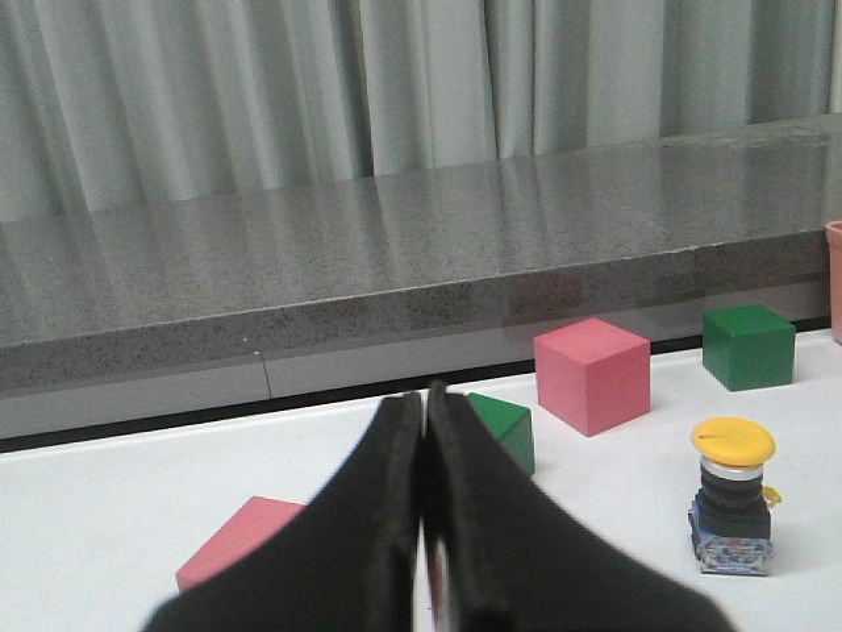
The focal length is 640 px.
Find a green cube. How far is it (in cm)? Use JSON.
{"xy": [746, 341], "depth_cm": 49.4}
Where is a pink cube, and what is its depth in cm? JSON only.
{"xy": [592, 362], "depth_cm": 45.6}
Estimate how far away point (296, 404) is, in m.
0.577
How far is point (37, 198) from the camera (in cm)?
111.7
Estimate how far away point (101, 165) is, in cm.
110.7
